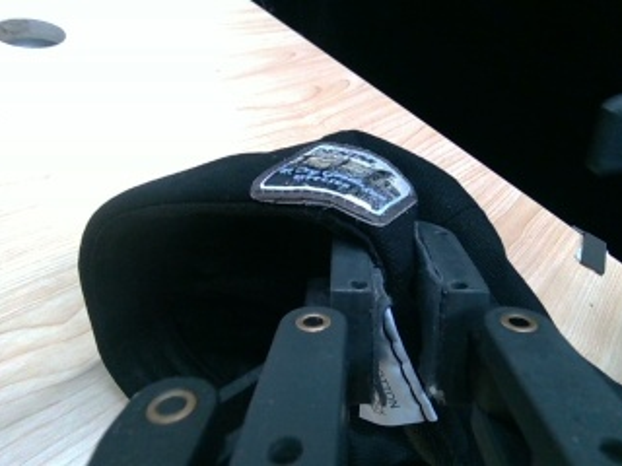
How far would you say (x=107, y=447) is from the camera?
0.171 feet

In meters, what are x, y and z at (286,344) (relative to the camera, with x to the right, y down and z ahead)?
(-0.004, 0.017, 0.066)

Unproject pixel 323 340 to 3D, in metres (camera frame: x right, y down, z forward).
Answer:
(0.002, 0.017, 0.066)

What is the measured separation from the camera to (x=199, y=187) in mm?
108

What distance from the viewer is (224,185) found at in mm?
104

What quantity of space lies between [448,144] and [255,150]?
0.625 ft

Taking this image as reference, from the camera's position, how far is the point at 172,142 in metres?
0.310

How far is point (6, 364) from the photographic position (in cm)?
19.1

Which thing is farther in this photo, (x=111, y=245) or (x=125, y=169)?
(x=125, y=169)

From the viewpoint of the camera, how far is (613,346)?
0.887 feet

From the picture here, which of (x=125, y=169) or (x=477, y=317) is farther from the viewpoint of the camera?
(x=125, y=169)

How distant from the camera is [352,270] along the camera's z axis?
0.270ft

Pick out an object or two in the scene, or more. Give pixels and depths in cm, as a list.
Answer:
- white label tag (391, 379): 8.6 cm

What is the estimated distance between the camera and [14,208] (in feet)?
0.802

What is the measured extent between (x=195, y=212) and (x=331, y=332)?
5.7cm

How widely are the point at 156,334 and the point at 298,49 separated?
0.370 metres

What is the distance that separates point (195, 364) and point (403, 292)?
4.85 inches

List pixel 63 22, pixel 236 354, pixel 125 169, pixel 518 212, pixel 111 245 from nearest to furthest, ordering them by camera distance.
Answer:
pixel 111 245, pixel 236 354, pixel 125 169, pixel 518 212, pixel 63 22
